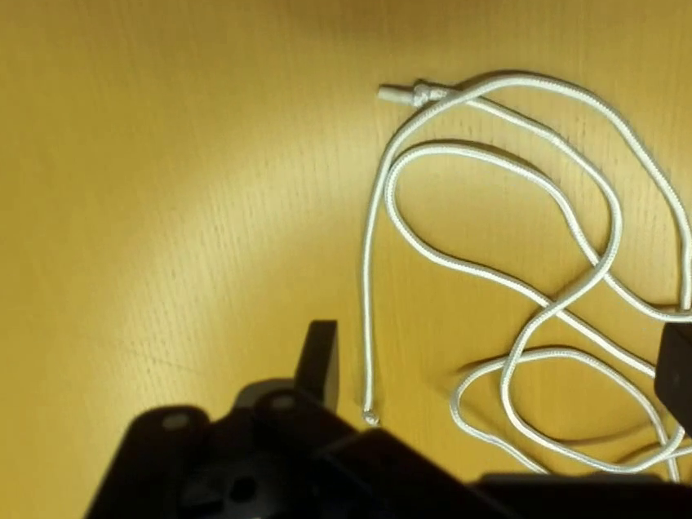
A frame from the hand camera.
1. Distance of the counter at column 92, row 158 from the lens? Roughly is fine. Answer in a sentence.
From the viewpoint of this photo, the counter at column 92, row 158 is 364 millimeters away.
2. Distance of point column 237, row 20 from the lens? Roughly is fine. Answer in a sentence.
From the viewpoint of this photo, point column 237, row 20 is 324 millimeters away.
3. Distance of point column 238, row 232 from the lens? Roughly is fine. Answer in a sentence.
From the viewpoint of this photo, point column 238, row 232 is 379 millimeters away.
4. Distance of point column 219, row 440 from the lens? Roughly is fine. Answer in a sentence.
From the viewpoint of this photo, point column 219, row 440 is 112 millimeters away.
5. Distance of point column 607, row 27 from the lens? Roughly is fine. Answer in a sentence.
From the viewpoint of this photo, point column 607, row 27 is 310 millimeters away.
